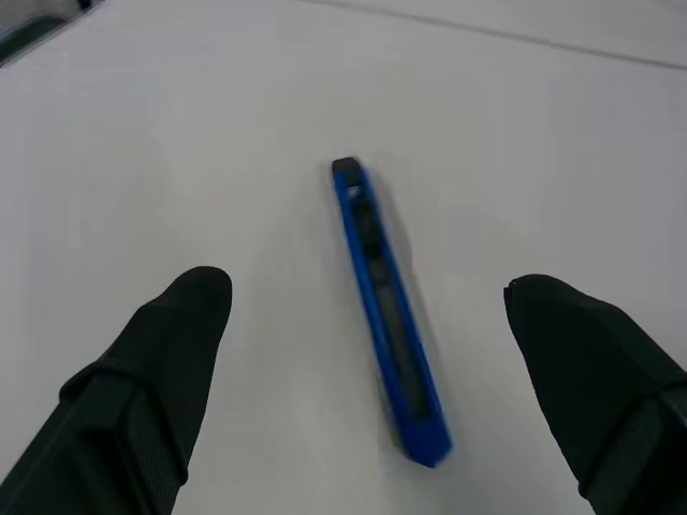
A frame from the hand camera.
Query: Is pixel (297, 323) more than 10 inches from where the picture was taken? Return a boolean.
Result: False
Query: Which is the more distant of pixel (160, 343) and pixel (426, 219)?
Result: Pixel (426, 219).
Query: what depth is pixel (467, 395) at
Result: 5.3 inches.
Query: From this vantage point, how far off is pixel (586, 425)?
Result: 2.8 inches.
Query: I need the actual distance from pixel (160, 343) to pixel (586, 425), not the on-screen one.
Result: 2.9 inches.
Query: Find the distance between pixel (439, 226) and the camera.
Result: 6.9 inches.
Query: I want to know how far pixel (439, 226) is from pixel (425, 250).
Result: 0.5 inches.
